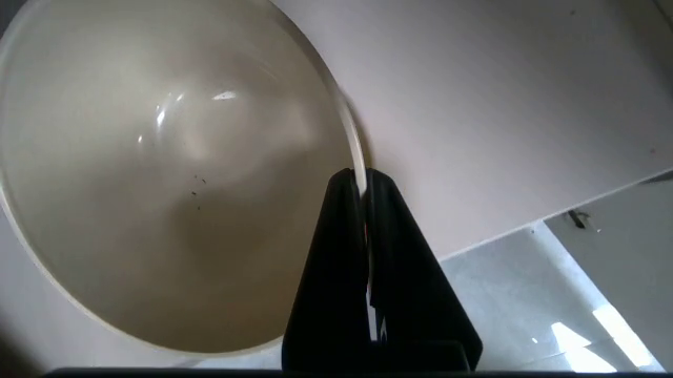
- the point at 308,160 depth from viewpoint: 7 inches
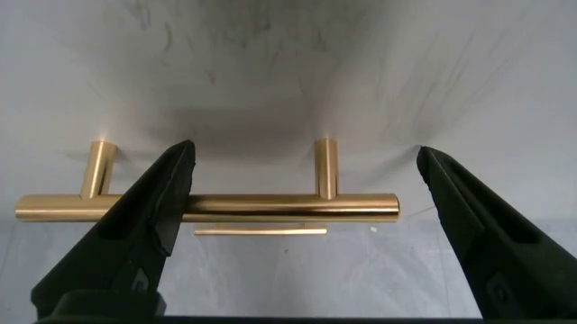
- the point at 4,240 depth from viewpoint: 22 inches
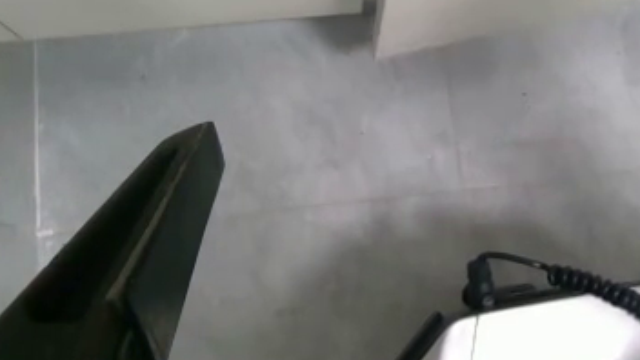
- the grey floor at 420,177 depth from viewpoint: 32 inches
